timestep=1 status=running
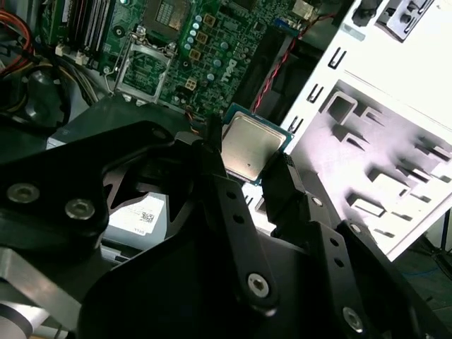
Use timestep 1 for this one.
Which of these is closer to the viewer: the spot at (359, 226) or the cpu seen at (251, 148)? The spot at (359, 226)
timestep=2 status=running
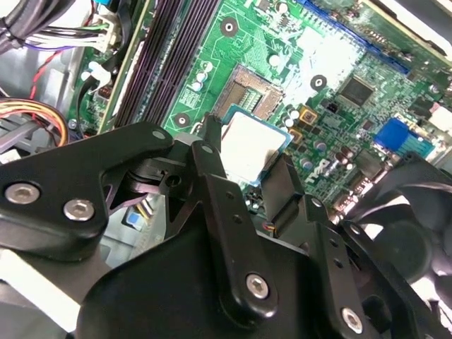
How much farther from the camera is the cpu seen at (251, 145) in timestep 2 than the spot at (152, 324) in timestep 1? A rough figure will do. 0.10 meters
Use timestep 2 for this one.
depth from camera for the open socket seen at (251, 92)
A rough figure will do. Roughly 0.21 meters
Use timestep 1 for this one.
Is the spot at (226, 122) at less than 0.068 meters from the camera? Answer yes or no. No
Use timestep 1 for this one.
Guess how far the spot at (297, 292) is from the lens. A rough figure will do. Roughly 0.07 meters
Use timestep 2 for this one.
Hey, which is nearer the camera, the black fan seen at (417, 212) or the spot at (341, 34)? The black fan seen at (417, 212)
